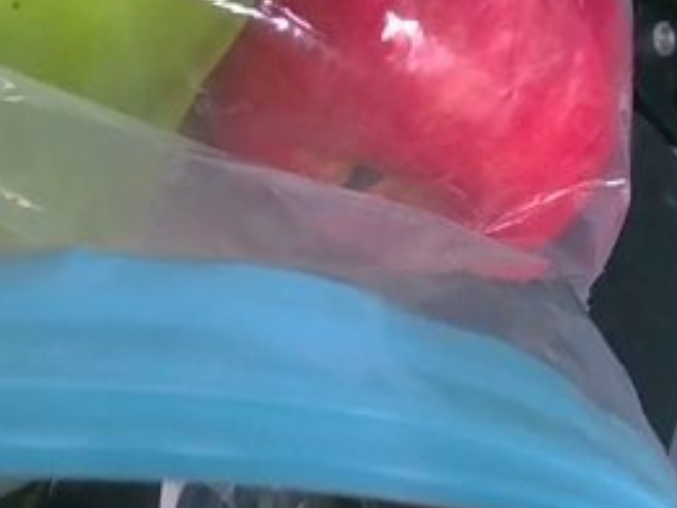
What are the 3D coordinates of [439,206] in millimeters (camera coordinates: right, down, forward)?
(17, -9, 197)

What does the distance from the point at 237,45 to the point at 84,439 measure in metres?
0.09

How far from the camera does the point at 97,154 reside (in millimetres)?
184

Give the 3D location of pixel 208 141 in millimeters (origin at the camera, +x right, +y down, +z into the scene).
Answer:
(-23, -20, 191)

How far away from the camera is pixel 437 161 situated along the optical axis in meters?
0.19

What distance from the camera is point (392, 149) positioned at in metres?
0.19

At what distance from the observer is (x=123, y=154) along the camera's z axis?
0.18m

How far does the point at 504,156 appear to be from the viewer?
18.9 cm

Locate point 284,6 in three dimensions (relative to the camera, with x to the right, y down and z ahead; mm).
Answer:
(-9, -39, 174)

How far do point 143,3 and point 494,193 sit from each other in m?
0.07

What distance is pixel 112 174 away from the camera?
0.19m

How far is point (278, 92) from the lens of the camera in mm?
182

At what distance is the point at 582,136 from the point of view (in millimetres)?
194

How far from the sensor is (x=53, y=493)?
92mm
